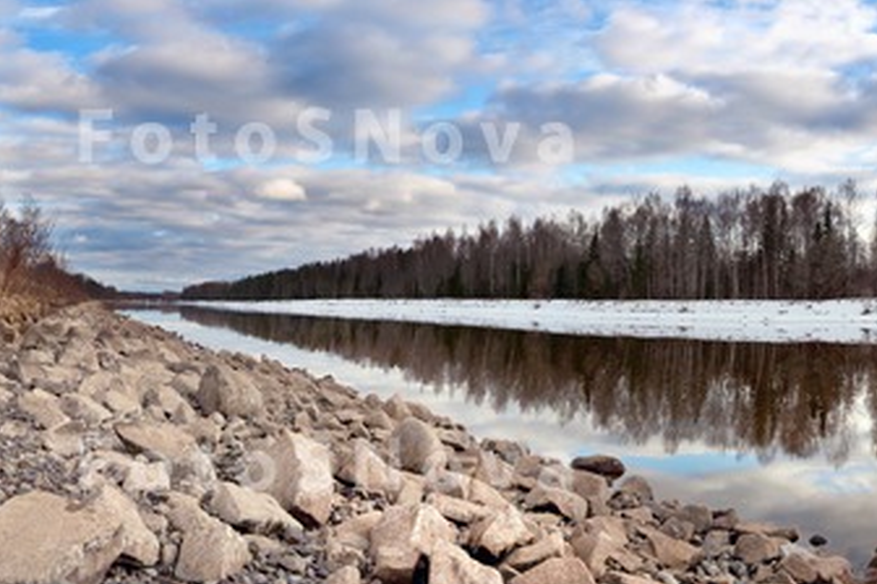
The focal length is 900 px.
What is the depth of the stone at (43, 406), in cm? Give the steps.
Opposite edges: (26, 390), (62, 427)
True size ≈ 35.2 cm
Apparent size = √((62 − 26)² + (427 − 390)²) = 52 px
Distance from the camera = focal length × true size ÷ apparent size = 900 × 35.2 ÷ 52 = 609.2 cm
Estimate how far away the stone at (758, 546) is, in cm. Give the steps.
Opposite edges: (734, 548), (780, 548)
True size ≈ 34.9 cm
Apparent size = 780 − 734 = 46 px
Distance from the camera = focal length × true size ÷ apparent size = 900 × 34.9 ÷ 46 = 682.8 cm
